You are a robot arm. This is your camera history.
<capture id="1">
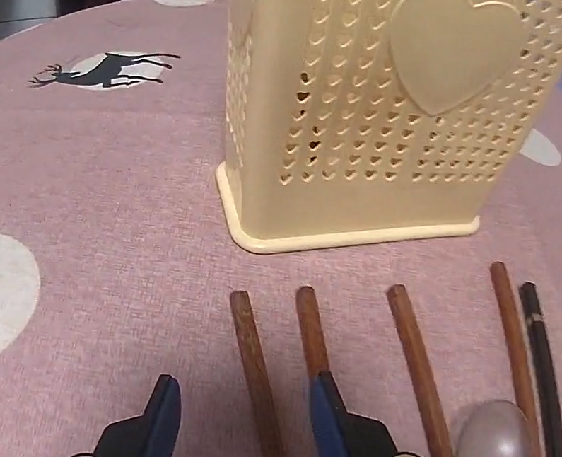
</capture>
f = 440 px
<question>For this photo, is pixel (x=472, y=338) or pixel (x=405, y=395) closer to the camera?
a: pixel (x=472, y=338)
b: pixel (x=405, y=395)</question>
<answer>b: pixel (x=405, y=395)</answer>
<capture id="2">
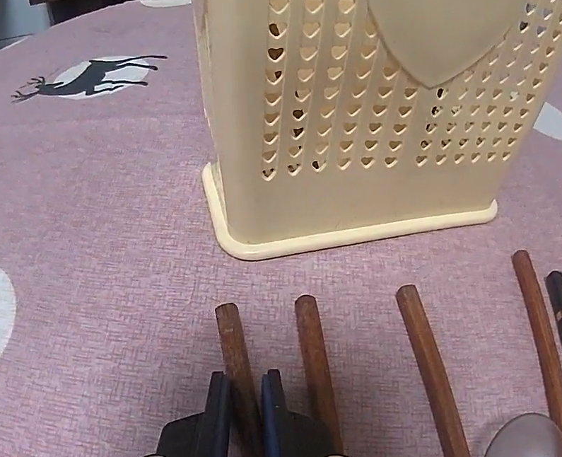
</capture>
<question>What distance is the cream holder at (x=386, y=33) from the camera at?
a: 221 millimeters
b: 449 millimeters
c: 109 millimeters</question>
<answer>c: 109 millimeters</answer>
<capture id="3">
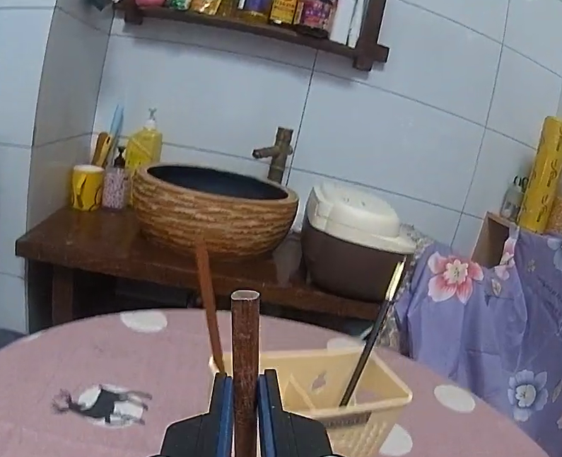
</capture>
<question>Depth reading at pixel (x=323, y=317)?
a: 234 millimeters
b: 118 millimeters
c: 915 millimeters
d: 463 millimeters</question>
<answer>c: 915 millimeters</answer>
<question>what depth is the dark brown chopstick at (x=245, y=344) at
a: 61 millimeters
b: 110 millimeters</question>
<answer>b: 110 millimeters</answer>
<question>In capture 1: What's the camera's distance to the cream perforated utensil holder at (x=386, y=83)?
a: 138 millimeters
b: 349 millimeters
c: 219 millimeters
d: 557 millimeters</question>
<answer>a: 138 millimeters</answer>
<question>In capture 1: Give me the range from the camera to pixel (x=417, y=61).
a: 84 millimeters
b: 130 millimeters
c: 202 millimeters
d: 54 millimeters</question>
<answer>b: 130 millimeters</answer>
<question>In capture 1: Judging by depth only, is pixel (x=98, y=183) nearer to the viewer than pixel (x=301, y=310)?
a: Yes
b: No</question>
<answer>b: No</answer>
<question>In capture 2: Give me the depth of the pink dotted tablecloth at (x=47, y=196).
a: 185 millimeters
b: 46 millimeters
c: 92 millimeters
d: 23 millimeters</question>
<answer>a: 185 millimeters</answer>
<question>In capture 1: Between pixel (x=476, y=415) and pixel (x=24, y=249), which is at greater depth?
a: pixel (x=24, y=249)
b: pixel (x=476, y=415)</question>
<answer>a: pixel (x=24, y=249)</answer>
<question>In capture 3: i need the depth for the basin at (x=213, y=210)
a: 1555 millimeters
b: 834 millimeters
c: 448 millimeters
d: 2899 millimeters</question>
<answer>b: 834 millimeters</answer>
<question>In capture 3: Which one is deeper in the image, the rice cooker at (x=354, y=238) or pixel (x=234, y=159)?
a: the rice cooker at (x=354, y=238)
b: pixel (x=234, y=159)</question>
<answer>b: pixel (x=234, y=159)</answer>
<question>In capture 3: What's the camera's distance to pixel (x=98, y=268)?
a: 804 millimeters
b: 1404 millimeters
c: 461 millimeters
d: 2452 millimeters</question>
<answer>a: 804 millimeters</answer>
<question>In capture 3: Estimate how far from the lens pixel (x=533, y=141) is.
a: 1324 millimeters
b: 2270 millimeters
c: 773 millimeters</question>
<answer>a: 1324 millimeters</answer>
